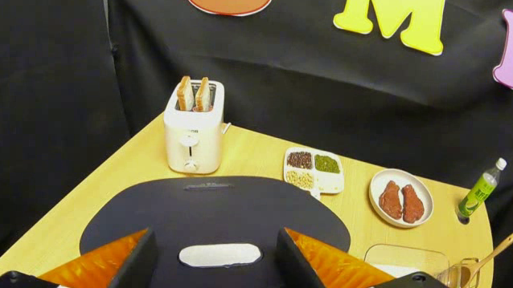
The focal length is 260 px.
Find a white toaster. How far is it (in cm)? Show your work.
Position in the image: (194, 134)
Endpoints: (164, 124), (221, 128)
Size in pixels = sqrt((221 - 164)^2 + (128 - 124)^2) = 57 px
Real size ≈ 11.0 cm
Depth = focal length * real size / size in pixels = 260 * 11.0 / 57 = 50.2 cm
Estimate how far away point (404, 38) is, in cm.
52.1
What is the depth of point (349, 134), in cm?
71.0
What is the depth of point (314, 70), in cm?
65.9
